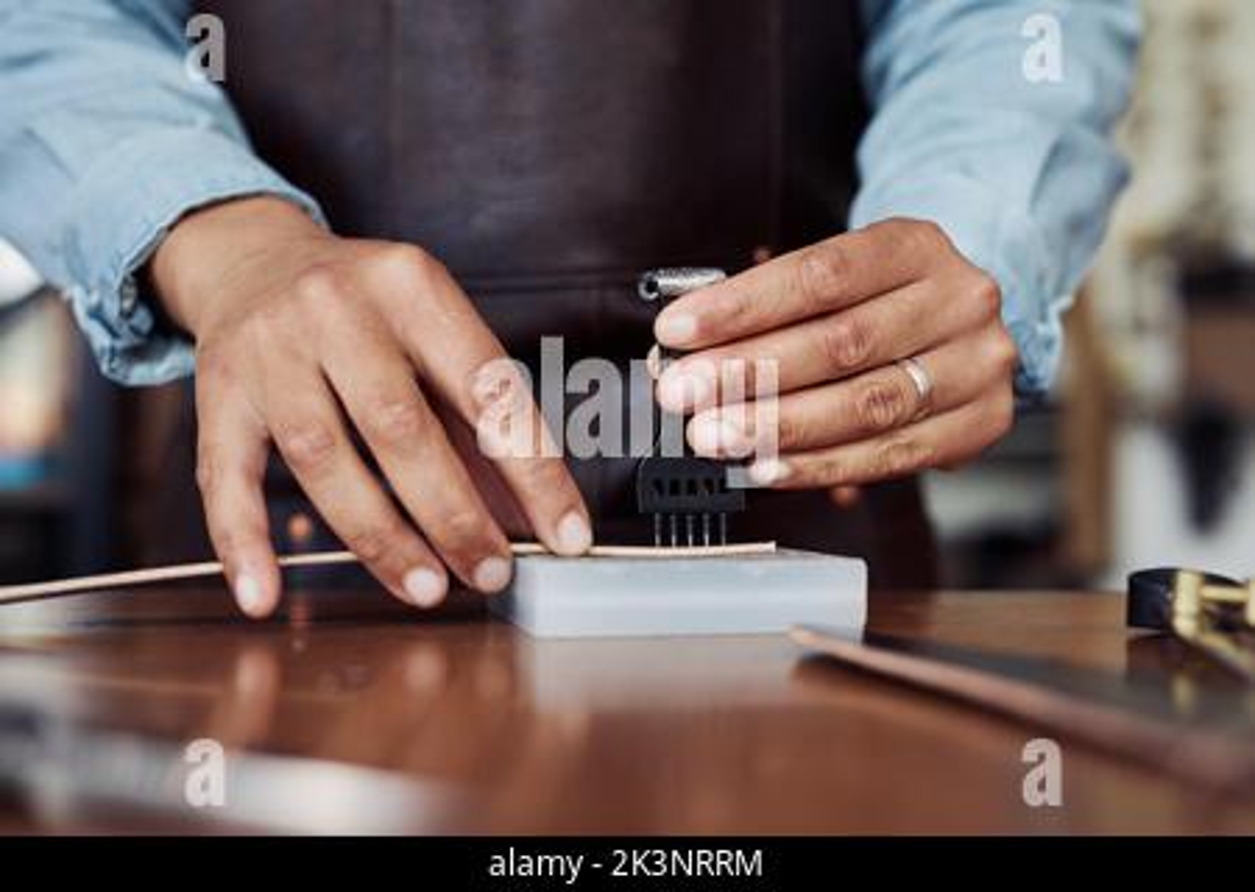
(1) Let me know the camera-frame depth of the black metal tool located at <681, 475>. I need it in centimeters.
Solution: 75.5
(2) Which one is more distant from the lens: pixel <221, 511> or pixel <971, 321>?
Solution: pixel <971, 321>
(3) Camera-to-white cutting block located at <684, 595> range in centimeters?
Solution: 69.9
